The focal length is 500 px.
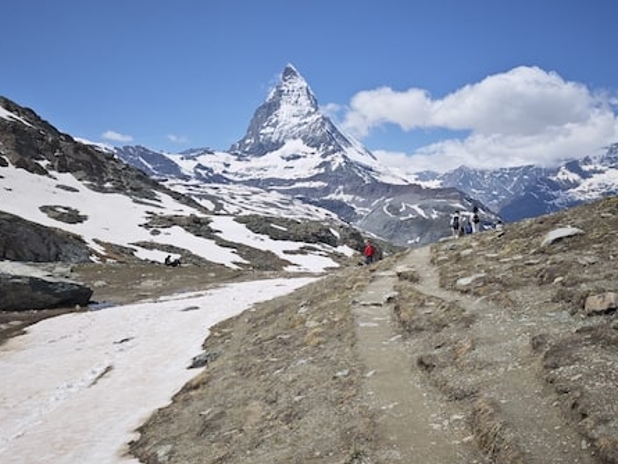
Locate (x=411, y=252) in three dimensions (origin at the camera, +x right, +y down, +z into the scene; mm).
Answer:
(6638, 1304, 32000)

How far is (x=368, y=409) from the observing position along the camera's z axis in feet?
35.2

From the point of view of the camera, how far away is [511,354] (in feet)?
38.0

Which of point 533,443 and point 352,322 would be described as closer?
point 533,443

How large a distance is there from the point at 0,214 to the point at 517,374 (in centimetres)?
7317

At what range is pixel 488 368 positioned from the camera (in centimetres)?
1119

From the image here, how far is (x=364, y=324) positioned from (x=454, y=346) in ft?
15.7

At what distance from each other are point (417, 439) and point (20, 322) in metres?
30.6

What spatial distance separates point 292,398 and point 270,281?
1148 inches

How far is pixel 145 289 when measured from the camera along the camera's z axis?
46.5 m

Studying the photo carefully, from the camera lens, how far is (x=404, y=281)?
23455 mm

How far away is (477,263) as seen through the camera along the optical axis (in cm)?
2193

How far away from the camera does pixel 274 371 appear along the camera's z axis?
16.0 meters

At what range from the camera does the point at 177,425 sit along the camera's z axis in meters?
14.1

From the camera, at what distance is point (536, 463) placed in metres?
7.38

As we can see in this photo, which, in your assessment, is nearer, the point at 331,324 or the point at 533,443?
the point at 533,443

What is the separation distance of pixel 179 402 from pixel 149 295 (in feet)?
94.0

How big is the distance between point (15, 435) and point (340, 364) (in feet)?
31.4

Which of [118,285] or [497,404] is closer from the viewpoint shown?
[497,404]

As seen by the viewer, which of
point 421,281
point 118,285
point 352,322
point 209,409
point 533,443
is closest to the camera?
point 533,443

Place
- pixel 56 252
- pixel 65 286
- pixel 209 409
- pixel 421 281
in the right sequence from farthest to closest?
pixel 56 252 → pixel 65 286 → pixel 421 281 → pixel 209 409

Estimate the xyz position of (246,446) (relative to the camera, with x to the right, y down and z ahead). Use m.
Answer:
(-1.37, 4.76, 11.25)

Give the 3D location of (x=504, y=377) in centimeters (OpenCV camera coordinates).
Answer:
(422, 313, 1059)
